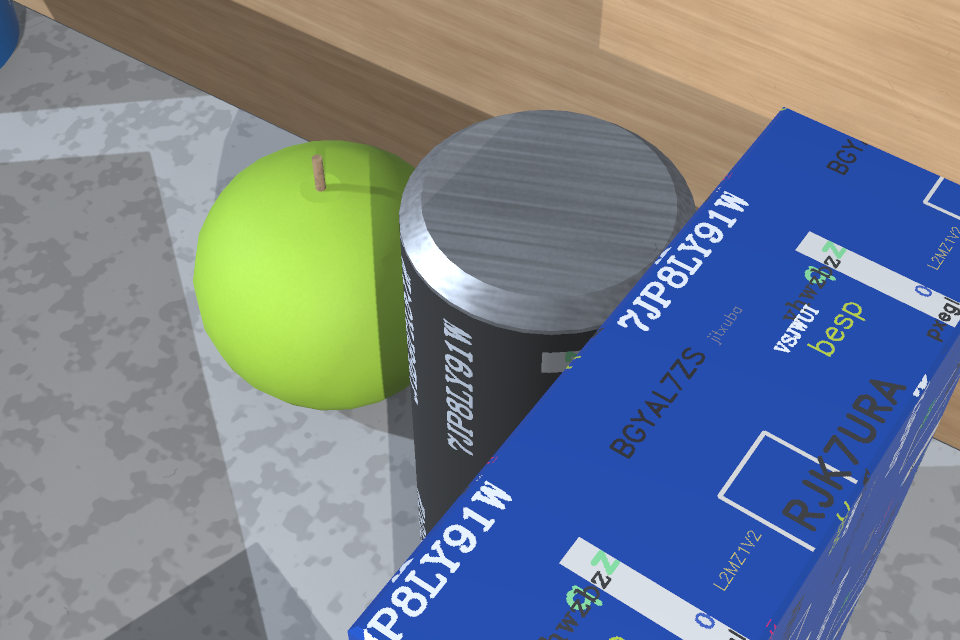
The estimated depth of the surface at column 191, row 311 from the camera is 40.2cm.
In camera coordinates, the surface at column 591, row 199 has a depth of 24.5cm.
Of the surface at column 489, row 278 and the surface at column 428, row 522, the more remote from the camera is the surface at column 428, row 522.
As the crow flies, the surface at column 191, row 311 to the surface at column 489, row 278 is 18.8cm.
